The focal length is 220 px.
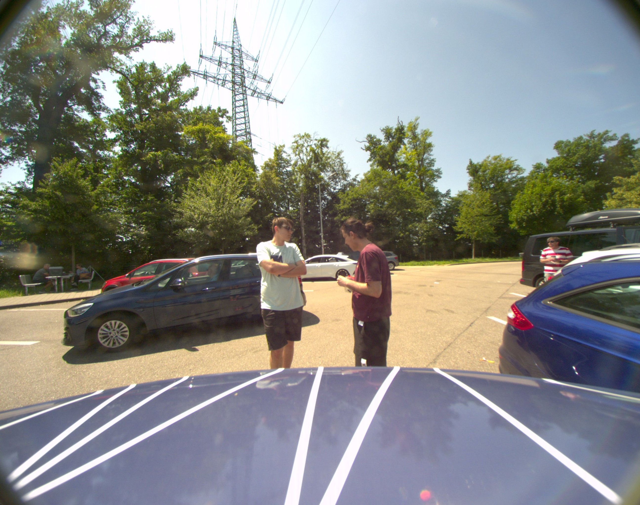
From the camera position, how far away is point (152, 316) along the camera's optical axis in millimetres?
3792

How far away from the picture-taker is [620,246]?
4408mm

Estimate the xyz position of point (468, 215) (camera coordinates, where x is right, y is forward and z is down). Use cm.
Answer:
(1771, 2699, -476)

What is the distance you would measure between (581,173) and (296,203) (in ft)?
194

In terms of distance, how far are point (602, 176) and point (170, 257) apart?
75.2 m

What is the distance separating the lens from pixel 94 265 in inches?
719

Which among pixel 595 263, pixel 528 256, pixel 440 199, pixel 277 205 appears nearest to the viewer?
pixel 595 263

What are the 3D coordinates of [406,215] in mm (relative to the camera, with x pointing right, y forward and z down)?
(10648, 28144, -4997)

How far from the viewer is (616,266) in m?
3.09

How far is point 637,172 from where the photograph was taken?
45.8ft

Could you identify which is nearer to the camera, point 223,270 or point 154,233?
point 223,270

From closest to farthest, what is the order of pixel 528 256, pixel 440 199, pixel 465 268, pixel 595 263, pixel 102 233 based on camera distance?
pixel 595 263, pixel 528 256, pixel 102 233, pixel 465 268, pixel 440 199

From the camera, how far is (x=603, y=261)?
333cm

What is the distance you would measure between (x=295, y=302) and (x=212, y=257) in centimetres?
2176

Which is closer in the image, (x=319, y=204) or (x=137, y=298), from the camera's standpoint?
(x=137, y=298)

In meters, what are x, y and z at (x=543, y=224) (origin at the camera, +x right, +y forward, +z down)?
(24.24, 24.51, -3.39)

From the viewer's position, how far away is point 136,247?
1889 cm

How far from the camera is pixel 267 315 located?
2.21 m

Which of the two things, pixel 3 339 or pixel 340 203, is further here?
pixel 340 203

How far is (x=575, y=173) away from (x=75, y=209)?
74035 millimetres

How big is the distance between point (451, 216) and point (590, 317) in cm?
3918

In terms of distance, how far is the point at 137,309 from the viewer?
3733mm

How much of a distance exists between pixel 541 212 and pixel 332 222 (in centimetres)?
2246
